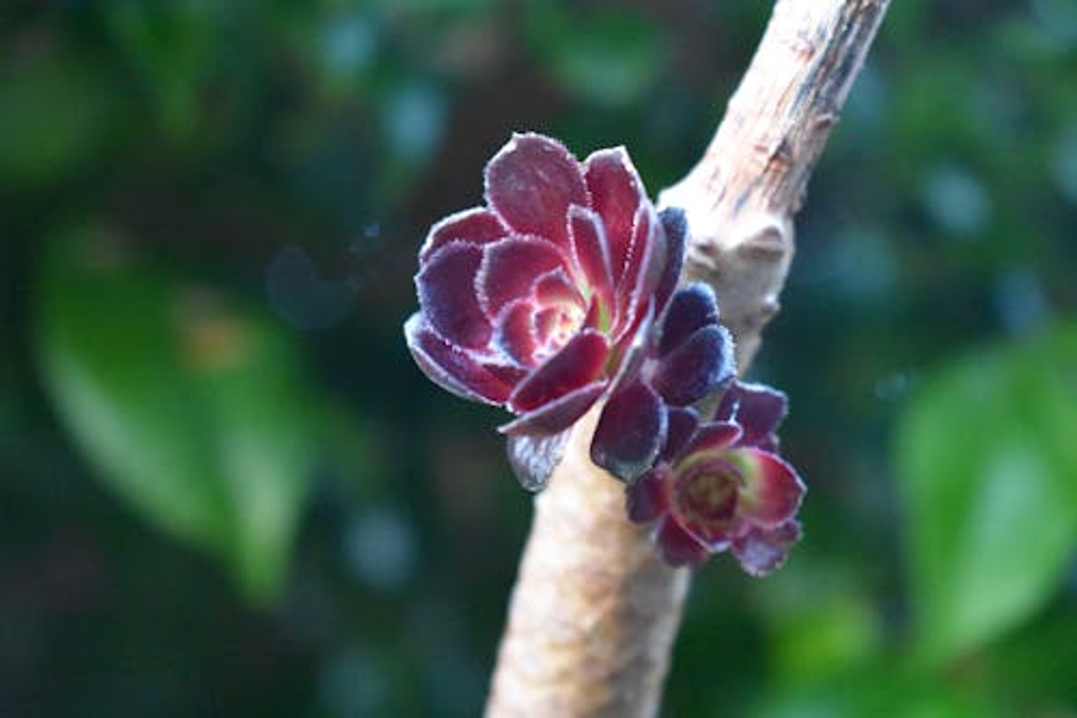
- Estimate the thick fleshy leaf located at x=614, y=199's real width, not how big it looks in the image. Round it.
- 1 cm
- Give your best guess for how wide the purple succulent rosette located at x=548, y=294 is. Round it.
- 6 cm
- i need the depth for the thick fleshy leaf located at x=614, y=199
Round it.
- 43 cm
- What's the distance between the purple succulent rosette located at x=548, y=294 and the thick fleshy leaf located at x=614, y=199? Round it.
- 2 cm
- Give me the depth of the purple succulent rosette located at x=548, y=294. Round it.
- 44 cm
